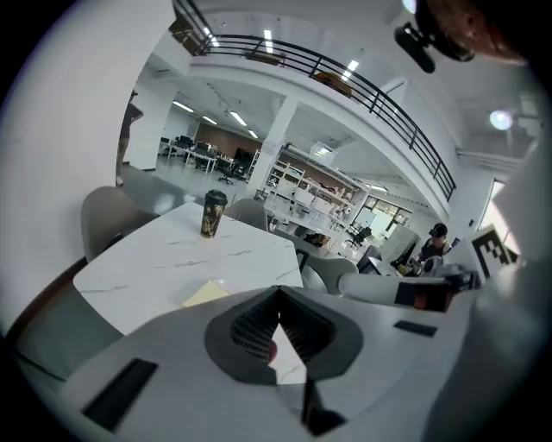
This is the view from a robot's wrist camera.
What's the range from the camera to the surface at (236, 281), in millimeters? Approx. 395mm
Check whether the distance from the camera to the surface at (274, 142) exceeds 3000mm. No
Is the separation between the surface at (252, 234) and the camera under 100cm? Yes
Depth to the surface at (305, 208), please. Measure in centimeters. Approx. 259.4cm
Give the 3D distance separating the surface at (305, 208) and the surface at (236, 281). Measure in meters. Approx. 2.354m
